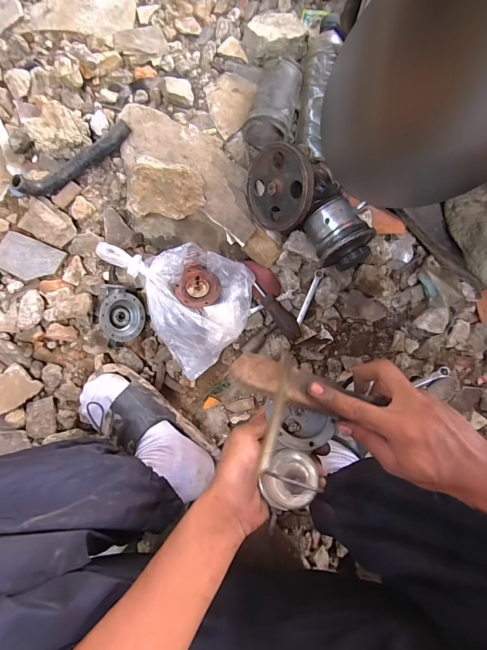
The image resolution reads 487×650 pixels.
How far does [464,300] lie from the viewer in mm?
633

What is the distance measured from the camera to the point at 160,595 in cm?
28.6

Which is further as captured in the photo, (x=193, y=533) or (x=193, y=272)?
(x=193, y=272)

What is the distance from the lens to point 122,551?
1.768ft

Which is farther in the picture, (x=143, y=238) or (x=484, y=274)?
(x=143, y=238)

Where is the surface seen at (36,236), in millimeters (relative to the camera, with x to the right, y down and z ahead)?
(-350, -150, 554)

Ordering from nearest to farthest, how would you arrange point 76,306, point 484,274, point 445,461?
1. point 445,461
2. point 484,274
3. point 76,306

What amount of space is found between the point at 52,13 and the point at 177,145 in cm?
32.8

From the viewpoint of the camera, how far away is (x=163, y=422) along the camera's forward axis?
1.663 feet

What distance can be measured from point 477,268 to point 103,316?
1.851ft

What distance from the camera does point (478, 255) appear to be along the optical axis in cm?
47.7

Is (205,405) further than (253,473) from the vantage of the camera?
Yes

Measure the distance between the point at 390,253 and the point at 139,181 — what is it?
1.499 ft

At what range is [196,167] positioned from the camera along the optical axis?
22.62 inches

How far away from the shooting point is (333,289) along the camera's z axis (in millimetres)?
591

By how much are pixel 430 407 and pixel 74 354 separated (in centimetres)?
52.9

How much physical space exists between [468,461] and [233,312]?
0.369m

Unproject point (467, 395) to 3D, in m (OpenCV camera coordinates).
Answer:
(0.439, 0.138, 0.639)

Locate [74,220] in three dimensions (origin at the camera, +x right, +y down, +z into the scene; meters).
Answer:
(-0.291, -0.179, 0.563)

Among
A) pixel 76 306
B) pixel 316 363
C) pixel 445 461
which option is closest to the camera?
pixel 445 461

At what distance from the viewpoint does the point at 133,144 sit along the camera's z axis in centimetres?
56.9

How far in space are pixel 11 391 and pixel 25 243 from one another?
24.5cm

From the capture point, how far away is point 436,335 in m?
0.628
